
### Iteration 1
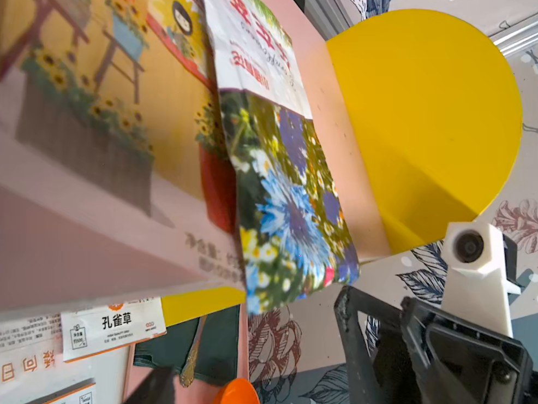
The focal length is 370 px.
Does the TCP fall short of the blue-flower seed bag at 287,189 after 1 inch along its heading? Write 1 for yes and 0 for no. 1

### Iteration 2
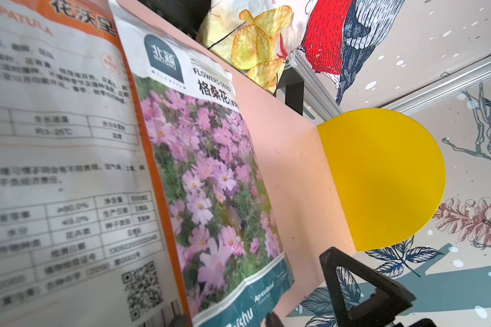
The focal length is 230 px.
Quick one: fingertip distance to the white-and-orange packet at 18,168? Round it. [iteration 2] 3 inches.
